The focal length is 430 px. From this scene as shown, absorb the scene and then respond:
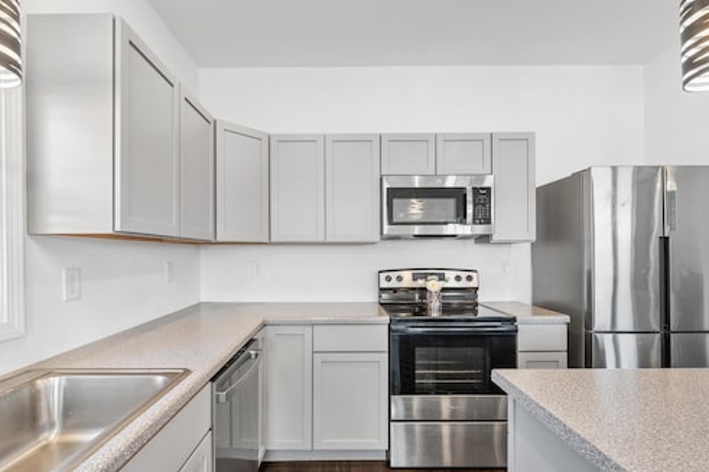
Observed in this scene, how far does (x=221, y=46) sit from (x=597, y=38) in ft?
8.19

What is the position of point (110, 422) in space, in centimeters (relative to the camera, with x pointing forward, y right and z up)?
(124, -74, -56)

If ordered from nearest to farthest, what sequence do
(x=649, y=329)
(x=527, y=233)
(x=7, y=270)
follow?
(x=7, y=270) < (x=649, y=329) < (x=527, y=233)

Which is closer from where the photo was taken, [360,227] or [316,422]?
[316,422]

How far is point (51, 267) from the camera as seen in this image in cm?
153

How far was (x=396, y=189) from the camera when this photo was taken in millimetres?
2888

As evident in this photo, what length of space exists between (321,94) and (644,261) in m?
2.37

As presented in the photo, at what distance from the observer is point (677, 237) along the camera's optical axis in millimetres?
2487

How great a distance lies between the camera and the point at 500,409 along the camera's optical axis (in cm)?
246

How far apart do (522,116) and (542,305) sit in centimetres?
141

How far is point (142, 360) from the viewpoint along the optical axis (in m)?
1.43

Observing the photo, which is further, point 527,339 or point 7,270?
point 527,339

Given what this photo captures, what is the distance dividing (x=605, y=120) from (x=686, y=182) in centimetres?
102

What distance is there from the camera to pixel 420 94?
3295 millimetres

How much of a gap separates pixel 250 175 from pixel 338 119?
2.89 ft

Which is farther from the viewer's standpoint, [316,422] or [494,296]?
[494,296]

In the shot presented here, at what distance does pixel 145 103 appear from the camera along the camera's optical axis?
1.62m

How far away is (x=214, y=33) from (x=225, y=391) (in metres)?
2.29

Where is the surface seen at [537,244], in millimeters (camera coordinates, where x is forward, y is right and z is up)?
(3131, 1311, -70)

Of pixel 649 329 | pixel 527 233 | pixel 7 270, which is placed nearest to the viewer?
pixel 7 270

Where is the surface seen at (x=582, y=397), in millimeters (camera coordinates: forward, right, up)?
(1006, 535, -382)

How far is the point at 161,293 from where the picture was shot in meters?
2.46

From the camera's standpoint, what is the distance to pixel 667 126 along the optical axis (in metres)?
3.15
